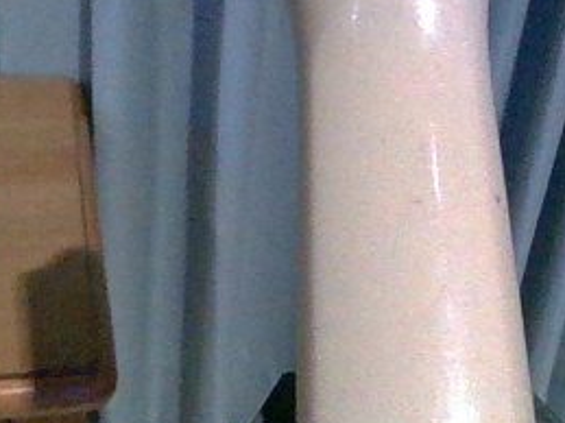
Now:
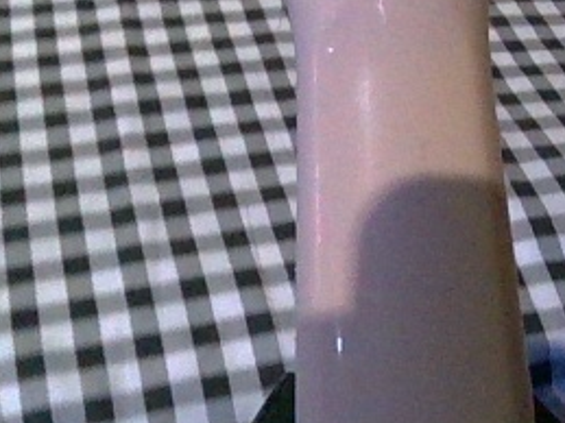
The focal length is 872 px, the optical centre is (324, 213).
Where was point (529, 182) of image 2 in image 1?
hidden
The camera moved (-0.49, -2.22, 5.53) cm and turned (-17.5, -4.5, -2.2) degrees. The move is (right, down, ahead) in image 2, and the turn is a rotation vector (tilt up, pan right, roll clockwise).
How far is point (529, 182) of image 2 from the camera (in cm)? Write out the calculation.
Same point in image 1: hidden, so can't triangulate
Depth by eye ≈ 38.1 cm
